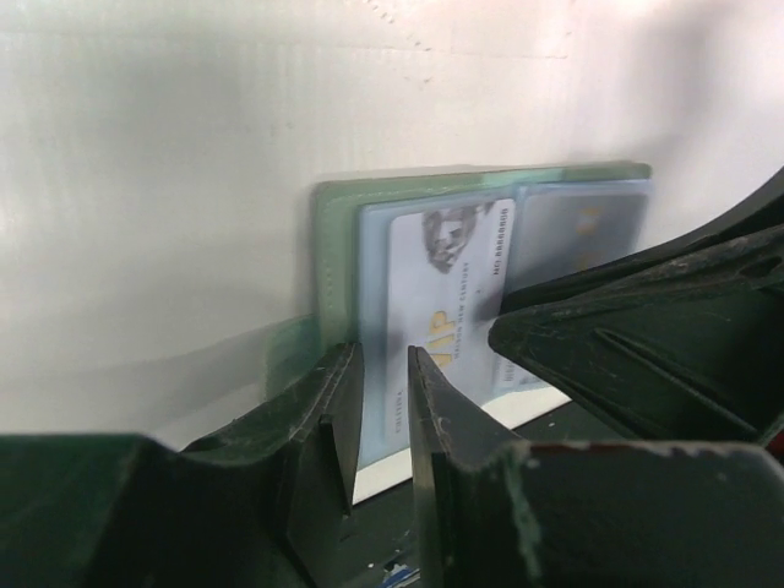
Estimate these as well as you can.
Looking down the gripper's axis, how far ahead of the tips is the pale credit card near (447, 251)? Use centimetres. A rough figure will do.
3 centimetres
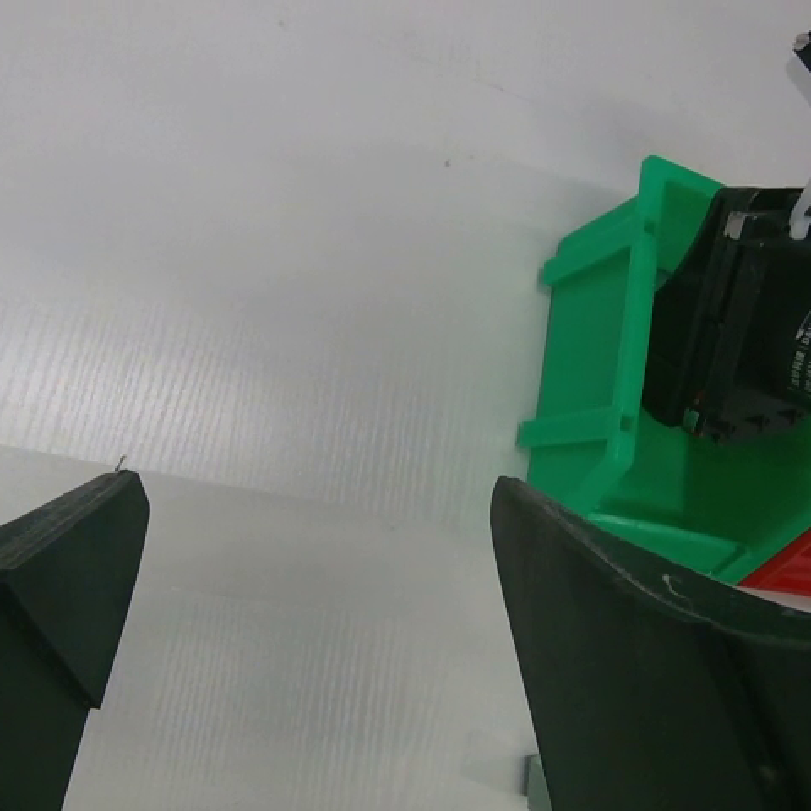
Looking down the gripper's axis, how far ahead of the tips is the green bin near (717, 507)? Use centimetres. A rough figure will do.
10 centimetres
